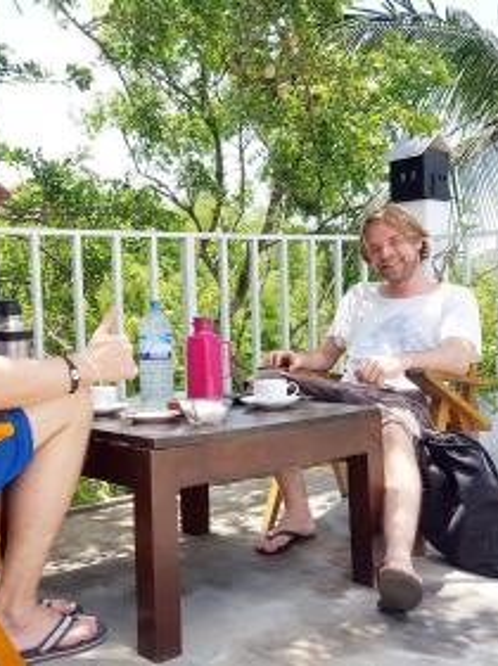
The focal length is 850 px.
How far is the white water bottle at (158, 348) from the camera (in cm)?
231.6
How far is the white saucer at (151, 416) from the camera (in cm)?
214.0
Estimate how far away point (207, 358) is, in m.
2.383
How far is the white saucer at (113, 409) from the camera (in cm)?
227.1
